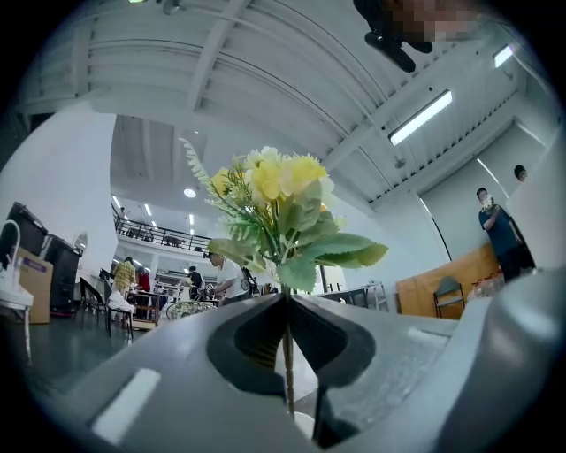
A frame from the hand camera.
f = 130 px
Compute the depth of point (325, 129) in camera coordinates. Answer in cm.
approx. 147.8 centimetres
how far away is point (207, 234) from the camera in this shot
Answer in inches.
approx. 243.1 inches
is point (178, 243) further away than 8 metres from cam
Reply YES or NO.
NO
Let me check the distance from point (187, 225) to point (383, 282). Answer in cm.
approx. 770.4 centimetres
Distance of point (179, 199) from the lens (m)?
approx. 5.485 metres
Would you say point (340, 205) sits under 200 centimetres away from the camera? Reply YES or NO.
NO
